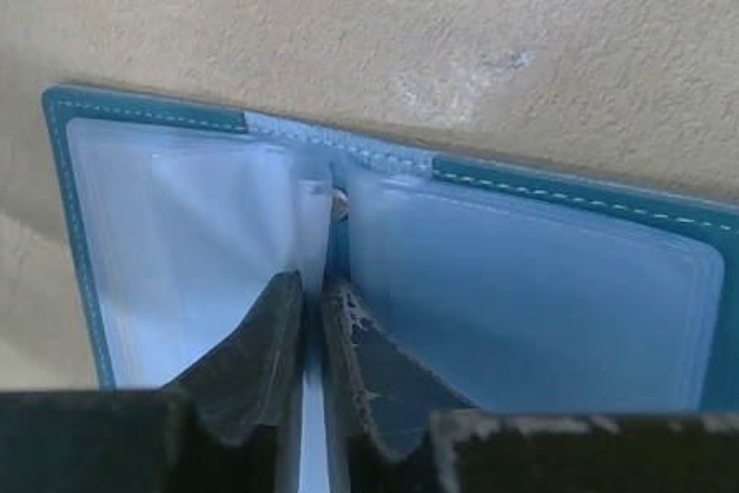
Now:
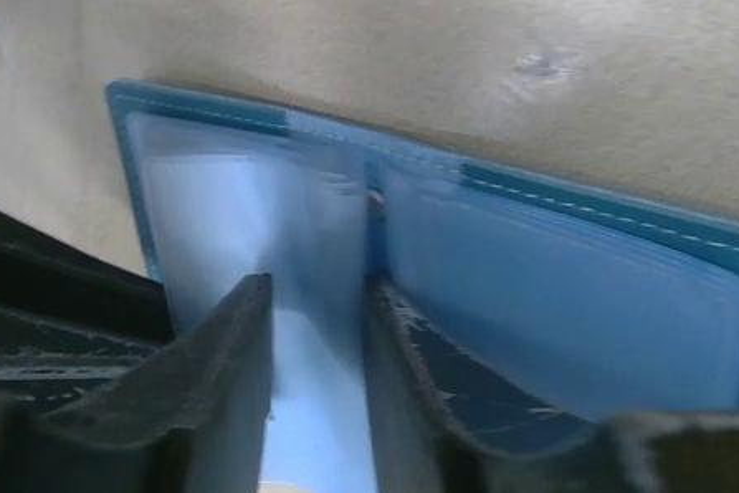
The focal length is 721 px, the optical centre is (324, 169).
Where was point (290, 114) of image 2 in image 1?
[248, 116]
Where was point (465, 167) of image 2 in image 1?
[435, 162]
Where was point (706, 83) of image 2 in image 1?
[670, 70]
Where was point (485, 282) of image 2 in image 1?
[456, 272]
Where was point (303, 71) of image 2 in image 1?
[258, 73]
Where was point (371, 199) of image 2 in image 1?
[335, 198]
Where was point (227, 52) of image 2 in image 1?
[172, 56]
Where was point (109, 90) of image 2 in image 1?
[47, 96]
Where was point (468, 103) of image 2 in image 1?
[436, 98]
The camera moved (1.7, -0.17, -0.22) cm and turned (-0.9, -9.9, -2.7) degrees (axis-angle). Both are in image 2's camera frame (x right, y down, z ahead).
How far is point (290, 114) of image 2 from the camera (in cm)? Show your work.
Same point in image 1: (248, 116)
Lens distortion: small
Without the rotation = (248, 116) rotated by (0.9, 9.9, 2.7) degrees = (376, 104)
Parallax in x = 376 - 290 = 86 px
Pixels from centre = 376 - 324 = 52 px
Depth = (focal length * move right - pixels from centre * move ahead) / parallax = (721 * 1.7 - 52 * (-0.22)) / 86 = (1225.7 - (-11.44)) / 86 = 1237.14 / 86 = 14.4 cm
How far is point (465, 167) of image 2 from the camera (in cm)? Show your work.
Same point in image 1: (435, 162)
Lens distortion: small
Without the rotation = (435, 162) rotated by (0.9, 9.9, 2.7) degrees = (568, 159)
Parallax in x = 568 - 465 = 103 px
Pixels from centre = 568 - 324 = 244 px
Depth = (focal length * move right - pixels from centre * move ahead) / parallax = (721 * 1.7 - 244 * (-0.22)) / 103 = (1225.7 - (-53.68)) / 103 = 1279.38 / 103 = 12.4 cm
